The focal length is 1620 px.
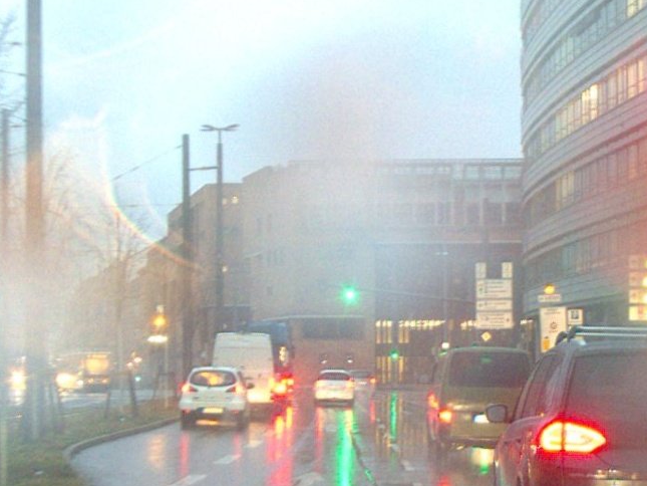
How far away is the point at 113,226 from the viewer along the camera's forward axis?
44.6 m

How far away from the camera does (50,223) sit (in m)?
33.1

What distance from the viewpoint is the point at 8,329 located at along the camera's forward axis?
15.4 m

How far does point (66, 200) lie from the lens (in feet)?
109

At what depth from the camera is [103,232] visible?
44.0 metres

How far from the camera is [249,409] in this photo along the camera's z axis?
138 ft

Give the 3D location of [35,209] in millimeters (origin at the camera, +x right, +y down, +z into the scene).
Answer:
(-5335, -593, 29999)

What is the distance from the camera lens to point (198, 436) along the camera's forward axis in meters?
41.3

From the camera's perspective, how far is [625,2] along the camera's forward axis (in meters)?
56.3

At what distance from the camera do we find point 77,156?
3325 cm

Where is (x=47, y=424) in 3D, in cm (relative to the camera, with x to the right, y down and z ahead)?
(-510, 318, 2967)
